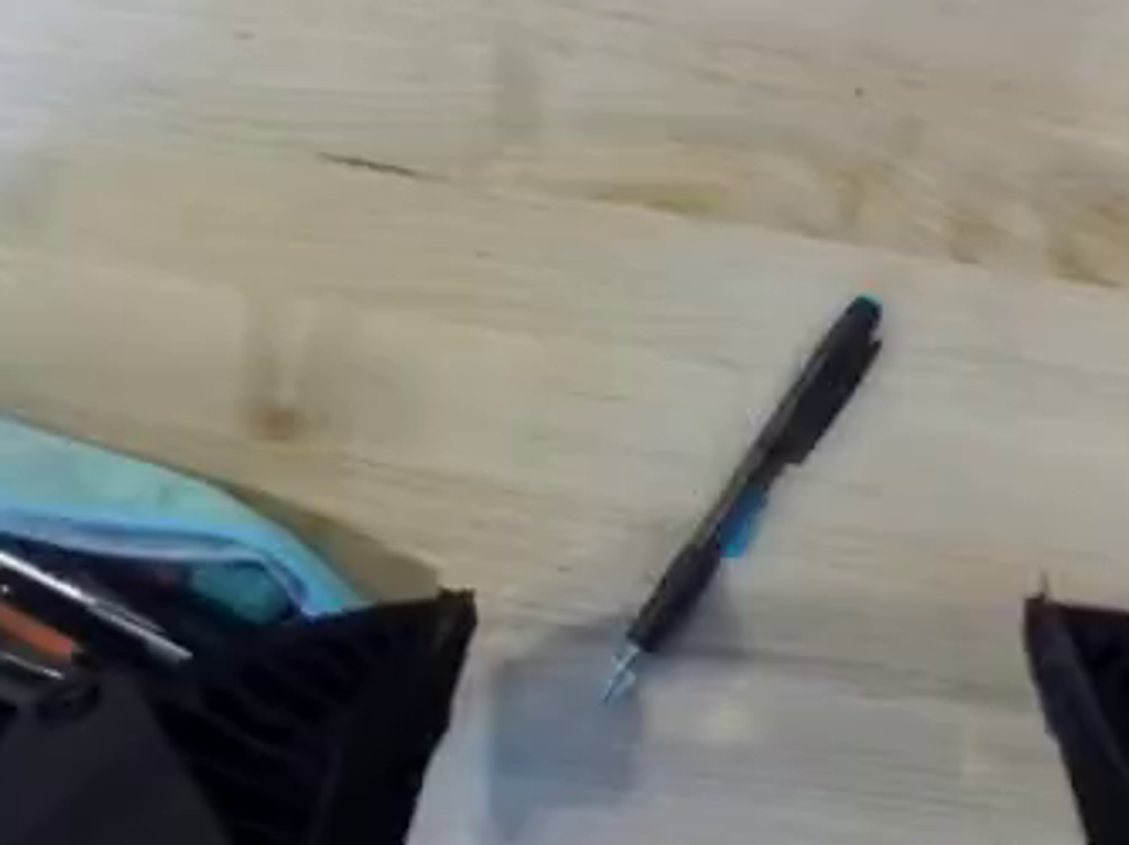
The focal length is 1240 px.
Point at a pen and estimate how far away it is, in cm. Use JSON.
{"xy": [843, 356], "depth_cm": 37.7}
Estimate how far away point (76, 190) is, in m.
0.38
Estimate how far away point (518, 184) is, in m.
0.39
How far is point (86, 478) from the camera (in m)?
0.30
